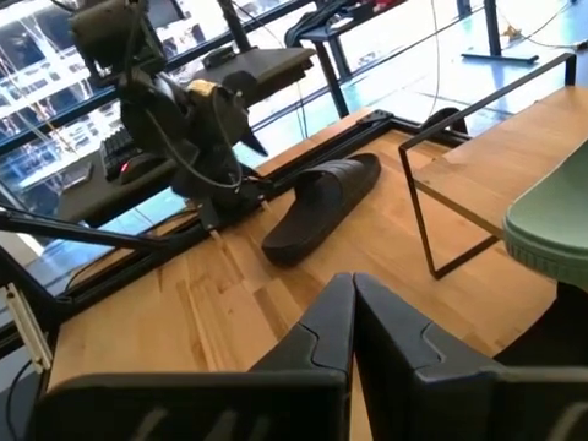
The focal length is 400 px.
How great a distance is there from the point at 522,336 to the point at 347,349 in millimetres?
360

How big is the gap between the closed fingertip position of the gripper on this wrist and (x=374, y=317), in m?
0.03

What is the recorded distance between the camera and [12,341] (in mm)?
687

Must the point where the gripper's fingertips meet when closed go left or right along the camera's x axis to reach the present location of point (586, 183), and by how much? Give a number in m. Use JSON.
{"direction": "right", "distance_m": 0.167}

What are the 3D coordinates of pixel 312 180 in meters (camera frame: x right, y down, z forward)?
(0.031, -0.063, 0.627)

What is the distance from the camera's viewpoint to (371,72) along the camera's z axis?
3557mm

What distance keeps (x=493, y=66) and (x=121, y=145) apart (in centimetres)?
284.6

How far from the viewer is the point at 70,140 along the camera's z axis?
3.15 meters

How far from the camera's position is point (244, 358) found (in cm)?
47.2

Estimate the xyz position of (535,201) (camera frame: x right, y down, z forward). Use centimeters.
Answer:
(15.1, -1.2, 23.7)

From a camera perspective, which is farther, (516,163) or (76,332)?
(76,332)

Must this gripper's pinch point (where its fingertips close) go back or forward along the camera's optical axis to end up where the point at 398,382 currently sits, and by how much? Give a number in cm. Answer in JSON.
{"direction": "back", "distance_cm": 4.5}

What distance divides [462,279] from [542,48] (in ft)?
10.60

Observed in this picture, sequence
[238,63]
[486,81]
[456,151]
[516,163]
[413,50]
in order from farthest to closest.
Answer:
[413,50], [486,81], [238,63], [456,151], [516,163]

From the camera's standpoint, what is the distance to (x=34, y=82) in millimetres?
2945

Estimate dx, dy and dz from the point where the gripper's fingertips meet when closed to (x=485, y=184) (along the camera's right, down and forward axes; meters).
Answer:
(0.139, -0.048, 0.205)

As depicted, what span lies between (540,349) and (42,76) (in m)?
3.50

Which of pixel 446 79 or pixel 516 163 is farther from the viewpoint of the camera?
pixel 446 79

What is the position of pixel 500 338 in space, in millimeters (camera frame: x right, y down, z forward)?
(193, 111, 359)

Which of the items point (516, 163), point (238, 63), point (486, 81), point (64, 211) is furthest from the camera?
point (486, 81)

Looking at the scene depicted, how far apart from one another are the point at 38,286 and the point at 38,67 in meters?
2.90

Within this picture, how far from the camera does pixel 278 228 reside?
2.001 ft

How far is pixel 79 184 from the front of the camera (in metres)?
1.14

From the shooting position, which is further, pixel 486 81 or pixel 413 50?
pixel 413 50

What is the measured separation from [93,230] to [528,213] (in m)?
0.66

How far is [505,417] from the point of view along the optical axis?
1.36 inches

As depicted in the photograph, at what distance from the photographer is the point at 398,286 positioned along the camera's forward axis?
46.2 centimetres
